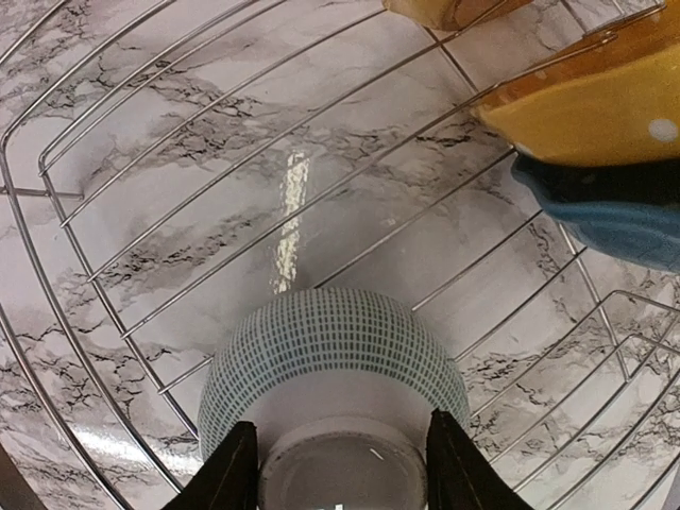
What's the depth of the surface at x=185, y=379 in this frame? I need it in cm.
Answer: approx. 16.5 centimeters
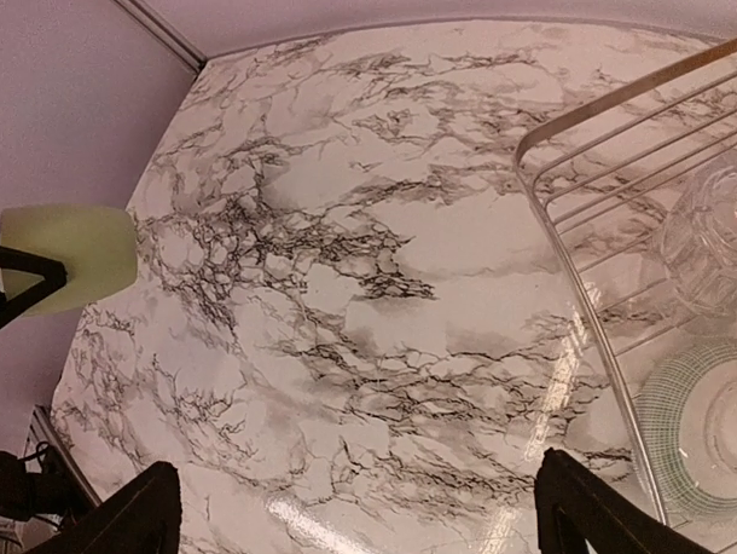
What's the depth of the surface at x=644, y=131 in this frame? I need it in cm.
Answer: approx. 28.1 centimeters
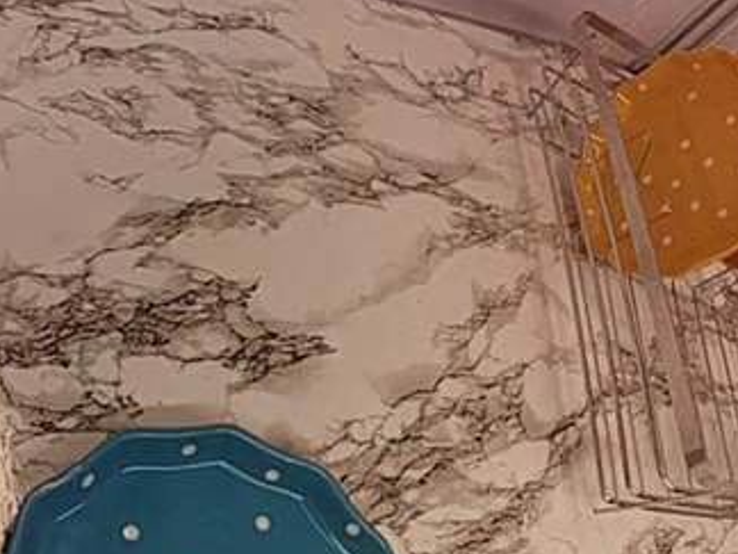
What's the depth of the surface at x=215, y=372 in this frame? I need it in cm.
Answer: approx. 38.5 centimeters
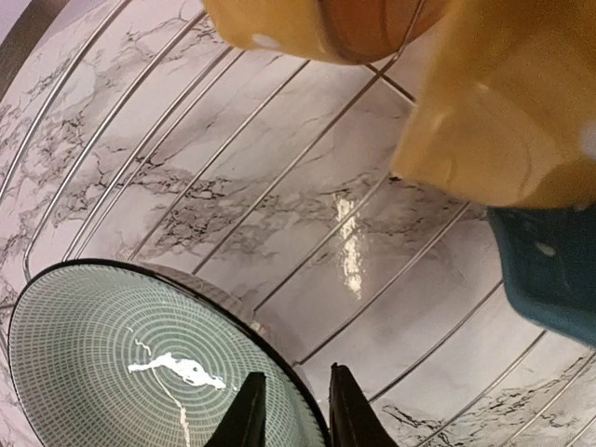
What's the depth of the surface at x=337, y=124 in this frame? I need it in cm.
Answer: approx. 15.2 centimeters
